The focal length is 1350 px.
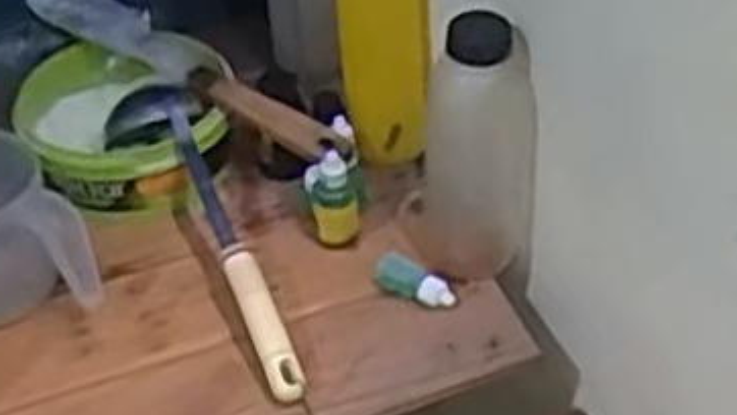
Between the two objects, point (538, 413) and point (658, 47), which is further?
point (538, 413)

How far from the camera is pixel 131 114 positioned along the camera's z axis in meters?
0.993

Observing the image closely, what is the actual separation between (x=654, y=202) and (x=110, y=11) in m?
0.446

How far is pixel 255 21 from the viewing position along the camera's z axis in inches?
44.93

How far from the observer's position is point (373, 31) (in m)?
0.988

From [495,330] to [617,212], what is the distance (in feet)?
0.409

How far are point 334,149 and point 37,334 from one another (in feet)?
0.755

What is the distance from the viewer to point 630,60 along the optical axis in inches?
34.40

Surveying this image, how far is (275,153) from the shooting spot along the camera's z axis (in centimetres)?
101.4

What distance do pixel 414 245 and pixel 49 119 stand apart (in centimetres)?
30.6

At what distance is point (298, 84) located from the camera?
111.4 centimetres

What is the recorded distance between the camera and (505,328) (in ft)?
2.912

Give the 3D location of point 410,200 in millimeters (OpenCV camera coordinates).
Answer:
(31, -5, 997)

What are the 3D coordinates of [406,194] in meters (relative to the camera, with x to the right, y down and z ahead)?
(0.028, -0.010, 1.008)

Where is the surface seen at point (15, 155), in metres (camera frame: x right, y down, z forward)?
(-0.232, -0.035, 0.913)

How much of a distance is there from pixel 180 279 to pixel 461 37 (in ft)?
0.875

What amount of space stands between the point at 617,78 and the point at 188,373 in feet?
1.116

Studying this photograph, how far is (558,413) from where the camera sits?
3.158ft

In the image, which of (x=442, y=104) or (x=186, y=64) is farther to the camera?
(x=186, y=64)

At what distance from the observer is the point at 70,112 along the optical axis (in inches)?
41.81
